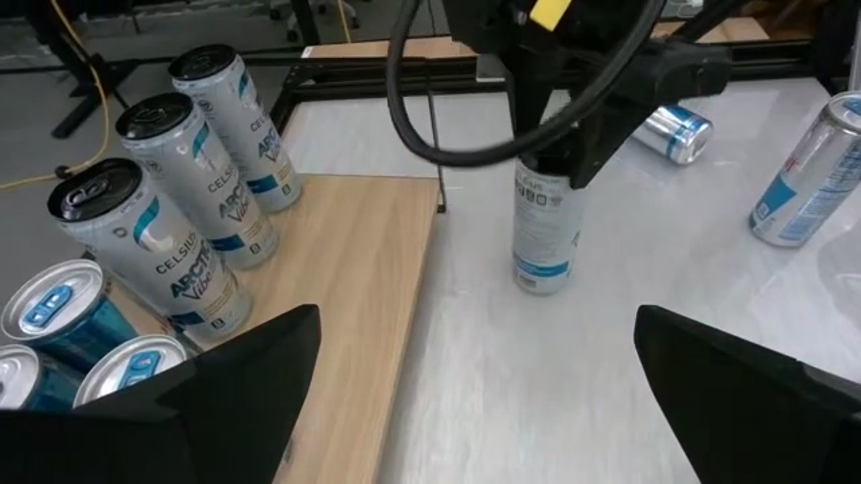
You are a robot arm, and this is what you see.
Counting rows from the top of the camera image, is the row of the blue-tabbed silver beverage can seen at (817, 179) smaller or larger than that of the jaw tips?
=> smaller
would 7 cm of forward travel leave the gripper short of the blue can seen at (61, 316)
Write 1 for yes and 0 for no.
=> 1
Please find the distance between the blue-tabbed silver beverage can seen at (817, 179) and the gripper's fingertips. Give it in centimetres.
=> 39.8 cm
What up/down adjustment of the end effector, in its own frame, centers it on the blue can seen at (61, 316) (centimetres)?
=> down by 5.6 cm
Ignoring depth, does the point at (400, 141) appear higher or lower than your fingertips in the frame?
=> higher
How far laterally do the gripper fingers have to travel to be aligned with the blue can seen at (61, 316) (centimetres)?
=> left by 20.7 cm
